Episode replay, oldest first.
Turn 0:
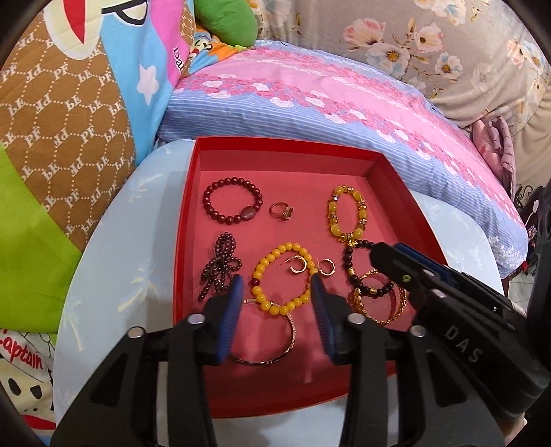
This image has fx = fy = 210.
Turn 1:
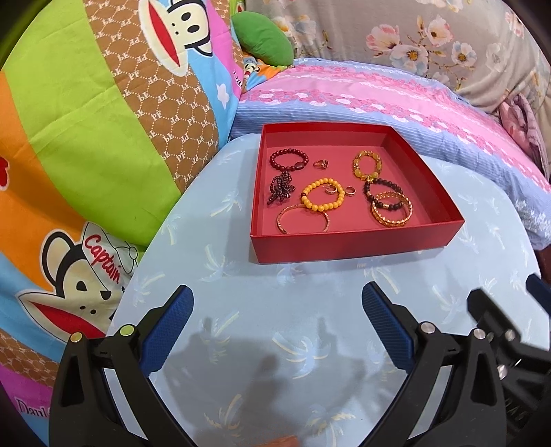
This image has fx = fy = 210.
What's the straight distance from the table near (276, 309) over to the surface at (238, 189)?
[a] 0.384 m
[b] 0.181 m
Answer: [b]
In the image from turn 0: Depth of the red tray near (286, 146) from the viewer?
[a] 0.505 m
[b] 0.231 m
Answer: [b]
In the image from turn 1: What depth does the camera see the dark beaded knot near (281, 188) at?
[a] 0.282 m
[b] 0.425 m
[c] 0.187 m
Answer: [a]
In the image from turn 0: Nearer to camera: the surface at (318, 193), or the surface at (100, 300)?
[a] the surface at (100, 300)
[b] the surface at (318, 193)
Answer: [a]
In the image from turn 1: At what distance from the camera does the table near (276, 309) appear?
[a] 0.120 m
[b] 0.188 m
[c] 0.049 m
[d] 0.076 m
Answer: [b]
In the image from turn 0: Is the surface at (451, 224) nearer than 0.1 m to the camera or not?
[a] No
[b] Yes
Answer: [a]
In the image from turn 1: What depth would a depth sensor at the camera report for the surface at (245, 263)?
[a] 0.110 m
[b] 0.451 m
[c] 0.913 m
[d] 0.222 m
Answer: [d]
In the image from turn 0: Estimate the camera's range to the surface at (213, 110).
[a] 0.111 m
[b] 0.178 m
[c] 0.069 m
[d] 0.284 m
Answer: [d]
